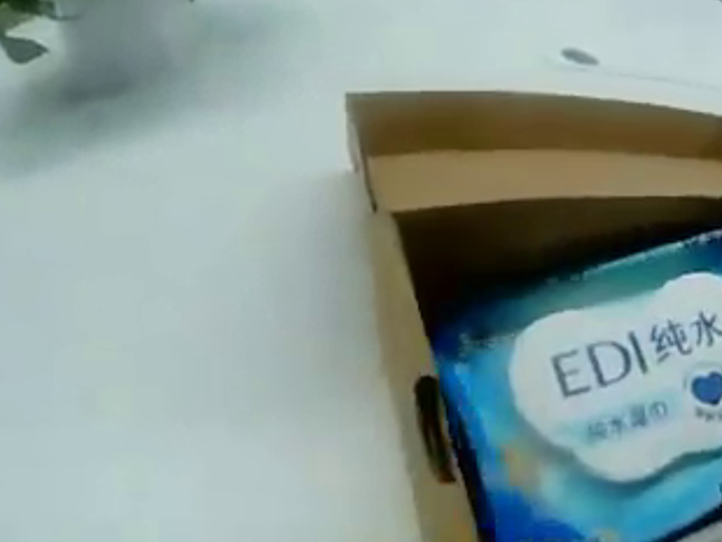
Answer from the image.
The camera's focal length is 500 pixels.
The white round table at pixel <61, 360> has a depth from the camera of 23.7cm.
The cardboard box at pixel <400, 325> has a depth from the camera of 14.4cm.
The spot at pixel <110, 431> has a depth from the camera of 20.8cm.
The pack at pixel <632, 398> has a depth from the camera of 15.6cm.
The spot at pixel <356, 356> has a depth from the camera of 22.8cm.
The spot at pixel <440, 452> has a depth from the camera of 11.9cm.
